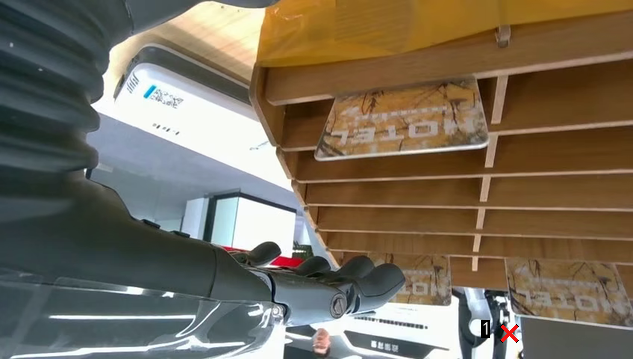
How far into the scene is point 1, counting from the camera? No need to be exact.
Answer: Roughly 6 feet.
